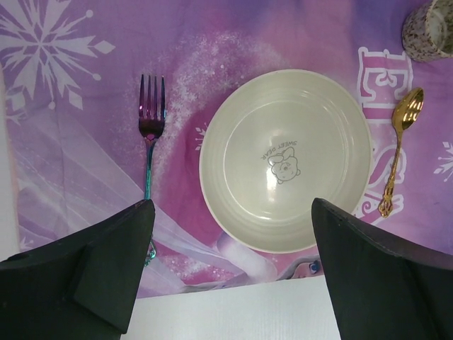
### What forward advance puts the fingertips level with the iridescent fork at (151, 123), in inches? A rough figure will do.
Approx. 5 inches.

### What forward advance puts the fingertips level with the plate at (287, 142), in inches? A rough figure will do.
Approx. 6 inches.

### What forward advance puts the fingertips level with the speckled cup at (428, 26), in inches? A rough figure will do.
Approx. 9 inches.

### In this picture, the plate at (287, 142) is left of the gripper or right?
Going by the photo, right.

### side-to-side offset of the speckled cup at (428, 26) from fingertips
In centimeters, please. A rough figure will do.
About 21 centimeters right.

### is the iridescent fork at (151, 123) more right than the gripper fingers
no

